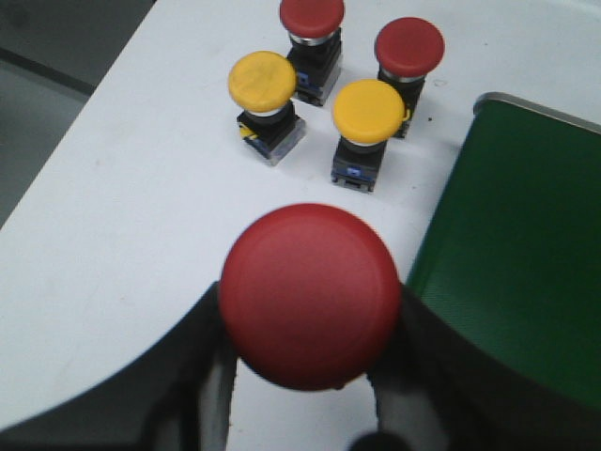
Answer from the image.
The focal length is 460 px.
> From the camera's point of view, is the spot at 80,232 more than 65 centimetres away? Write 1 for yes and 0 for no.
0
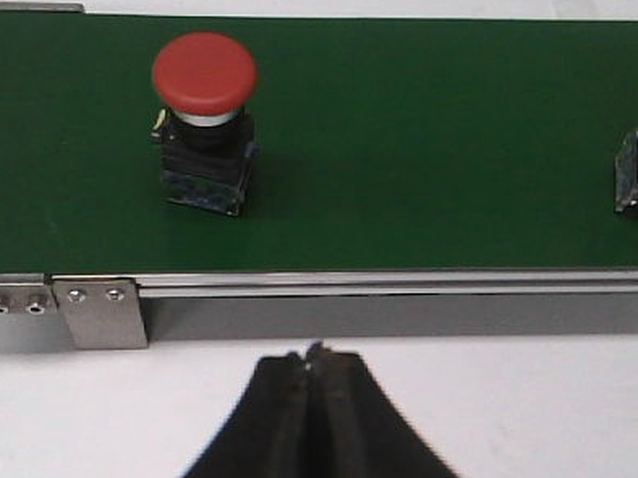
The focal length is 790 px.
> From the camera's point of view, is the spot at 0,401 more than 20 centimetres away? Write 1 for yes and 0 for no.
1
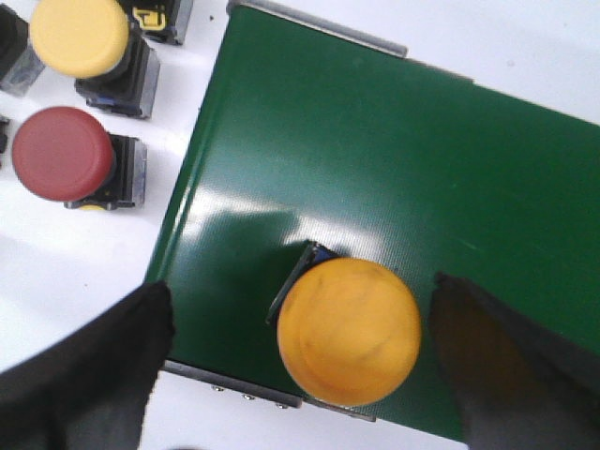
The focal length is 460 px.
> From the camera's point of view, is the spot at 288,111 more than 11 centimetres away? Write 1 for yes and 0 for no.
1
